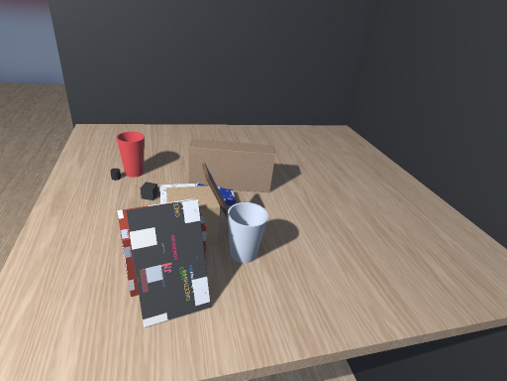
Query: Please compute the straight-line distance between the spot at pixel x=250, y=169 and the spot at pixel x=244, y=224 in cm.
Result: approx. 21 cm
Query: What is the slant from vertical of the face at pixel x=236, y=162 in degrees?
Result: approx. 0°
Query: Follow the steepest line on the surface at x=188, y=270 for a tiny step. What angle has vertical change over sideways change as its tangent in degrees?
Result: approx. 63°
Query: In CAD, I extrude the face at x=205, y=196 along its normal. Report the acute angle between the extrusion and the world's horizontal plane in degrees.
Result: approx. 90°
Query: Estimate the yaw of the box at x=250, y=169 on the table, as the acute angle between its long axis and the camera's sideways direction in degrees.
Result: approx. 2°
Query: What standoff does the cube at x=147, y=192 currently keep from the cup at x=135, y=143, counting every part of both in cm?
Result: approx. 8 cm
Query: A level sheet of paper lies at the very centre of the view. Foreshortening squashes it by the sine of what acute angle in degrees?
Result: approx. 32°
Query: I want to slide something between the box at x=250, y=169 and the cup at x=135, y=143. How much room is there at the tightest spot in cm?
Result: approx. 12 cm
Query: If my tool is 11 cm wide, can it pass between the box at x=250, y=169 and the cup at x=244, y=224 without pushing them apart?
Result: yes
